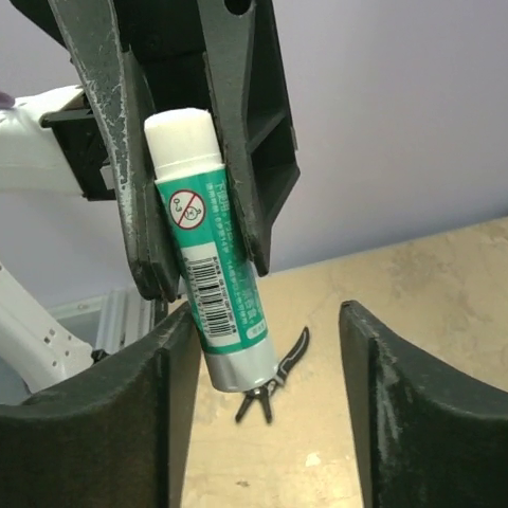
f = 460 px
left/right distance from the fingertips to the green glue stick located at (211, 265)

Roughly 1.5 centimetres left for the green glue stick located at (211, 265).

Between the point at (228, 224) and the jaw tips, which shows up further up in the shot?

The point at (228, 224) is further up in the shot.

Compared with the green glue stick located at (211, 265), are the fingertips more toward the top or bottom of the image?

The fingertips are nearer the bottom of the image than the green glue stick located at (211, 265).

